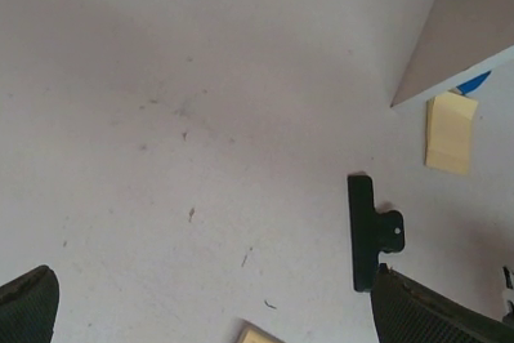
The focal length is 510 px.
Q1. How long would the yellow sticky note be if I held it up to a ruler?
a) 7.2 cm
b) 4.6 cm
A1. a)

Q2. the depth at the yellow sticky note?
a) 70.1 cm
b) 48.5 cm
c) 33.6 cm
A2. b)

